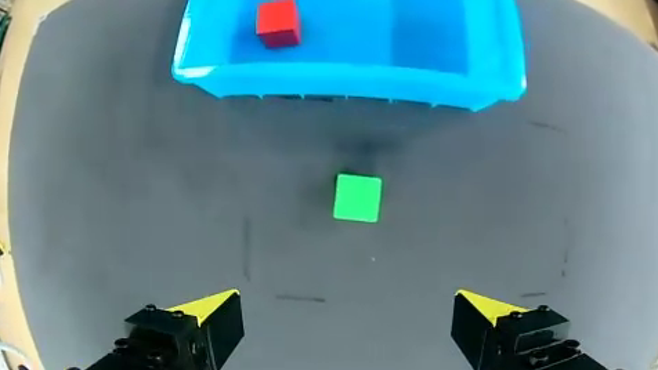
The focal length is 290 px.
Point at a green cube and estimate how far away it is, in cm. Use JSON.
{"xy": [357, 198], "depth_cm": 19.7}
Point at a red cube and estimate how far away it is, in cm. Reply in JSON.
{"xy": [278, 20], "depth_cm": 18.4}
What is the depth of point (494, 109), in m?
0.225
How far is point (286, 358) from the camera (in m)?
0.230
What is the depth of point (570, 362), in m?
0.053
